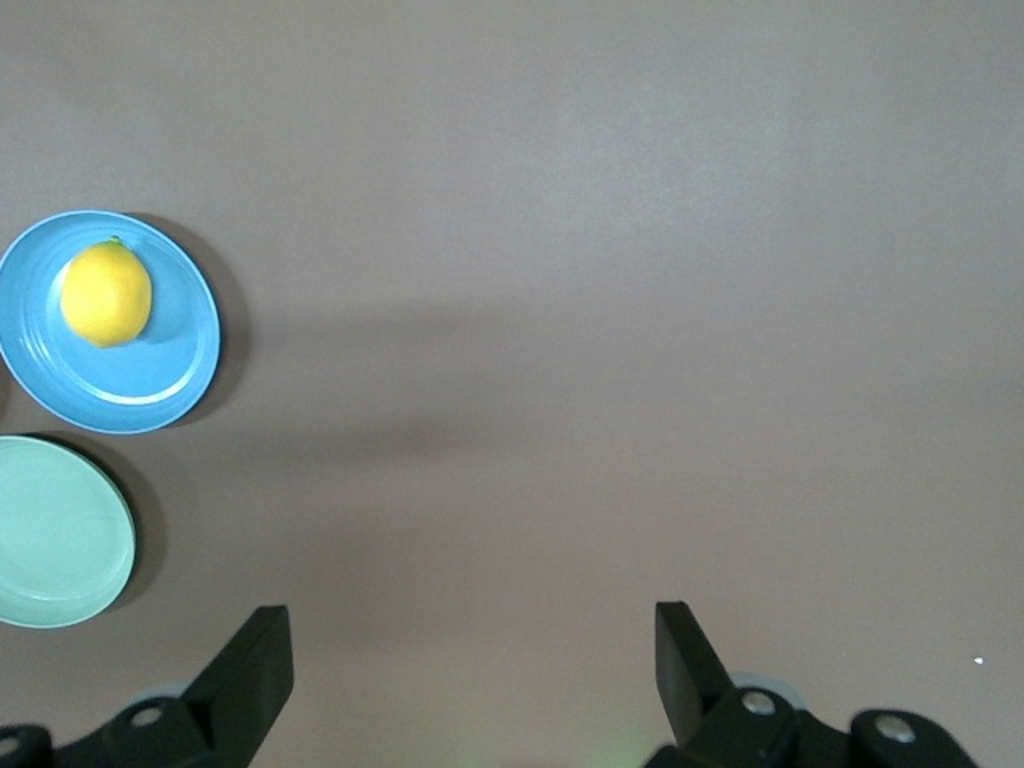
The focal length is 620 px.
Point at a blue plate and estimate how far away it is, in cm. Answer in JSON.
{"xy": [130, 388], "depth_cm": 56.3}
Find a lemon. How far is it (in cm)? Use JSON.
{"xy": [108, 288], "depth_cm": 49.3}
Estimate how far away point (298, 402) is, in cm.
57.3
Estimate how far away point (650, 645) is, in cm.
62.7
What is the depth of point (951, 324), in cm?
55.5
